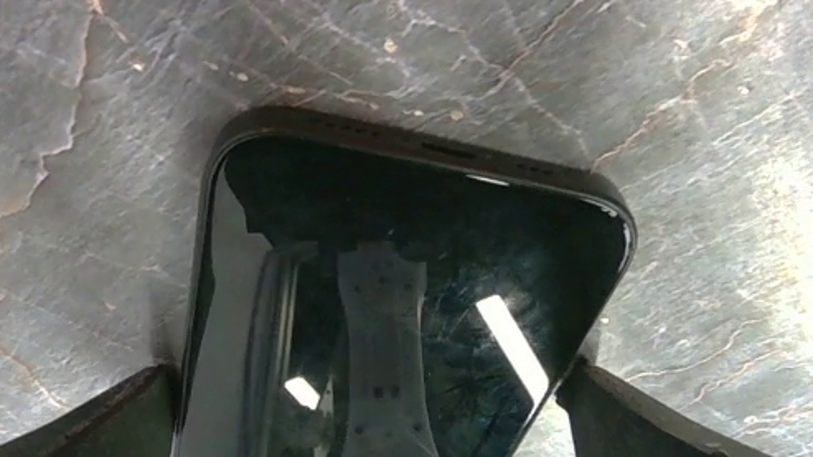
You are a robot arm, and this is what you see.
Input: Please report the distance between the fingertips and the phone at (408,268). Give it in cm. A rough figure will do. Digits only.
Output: 4
